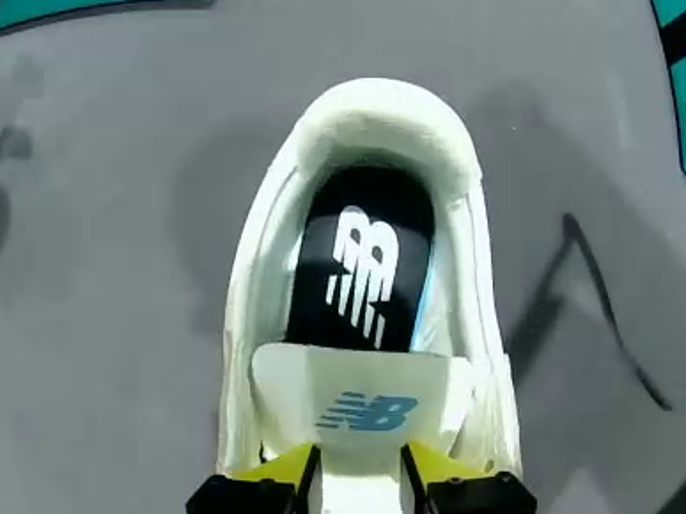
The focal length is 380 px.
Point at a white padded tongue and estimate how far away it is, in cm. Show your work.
Location: (346, 401)
Edge pixels: (256, 398), (470, 398)
Apparent span = 470 - 256 = 214 px
Physical span: about 6.9 cm
Distance = focal length * physical span / apparent span = 380 * 6.9 / 214 = 12.3 cm
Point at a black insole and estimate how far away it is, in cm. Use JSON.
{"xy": [335, 280], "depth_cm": 12.8}
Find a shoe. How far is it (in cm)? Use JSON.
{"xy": [371, 318], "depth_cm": 13.0}
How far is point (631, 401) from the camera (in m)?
0.218
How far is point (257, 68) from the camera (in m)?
0.193
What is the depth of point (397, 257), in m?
0.129
